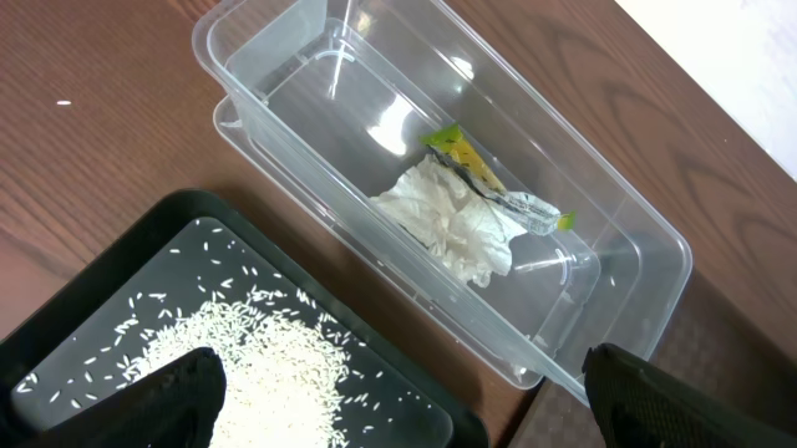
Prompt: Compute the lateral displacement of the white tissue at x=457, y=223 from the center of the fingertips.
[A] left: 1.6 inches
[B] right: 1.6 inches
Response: [B]

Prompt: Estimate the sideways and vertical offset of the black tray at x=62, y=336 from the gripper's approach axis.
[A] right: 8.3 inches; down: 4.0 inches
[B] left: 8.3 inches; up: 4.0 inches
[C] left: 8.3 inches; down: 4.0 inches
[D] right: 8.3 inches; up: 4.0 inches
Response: [C]

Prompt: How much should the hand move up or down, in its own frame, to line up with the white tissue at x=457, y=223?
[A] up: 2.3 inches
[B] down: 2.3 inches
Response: [B]

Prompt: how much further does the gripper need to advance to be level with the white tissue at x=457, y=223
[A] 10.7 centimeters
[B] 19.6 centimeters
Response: [B]

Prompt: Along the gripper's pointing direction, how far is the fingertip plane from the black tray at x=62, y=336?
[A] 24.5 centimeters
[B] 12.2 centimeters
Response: [B]

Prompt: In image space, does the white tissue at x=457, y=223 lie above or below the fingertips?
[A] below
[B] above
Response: [B]

